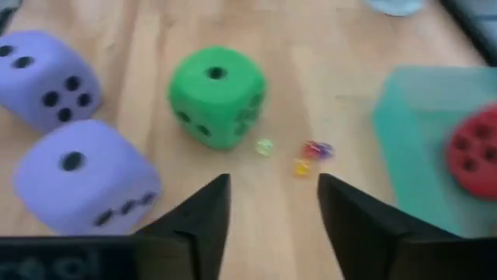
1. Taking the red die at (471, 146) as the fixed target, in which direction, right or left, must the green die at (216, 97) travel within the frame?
right
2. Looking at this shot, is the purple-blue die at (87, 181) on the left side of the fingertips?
yes
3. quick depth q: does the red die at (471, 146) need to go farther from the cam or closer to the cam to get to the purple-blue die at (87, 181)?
closer
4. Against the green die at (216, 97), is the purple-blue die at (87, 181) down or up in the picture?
down
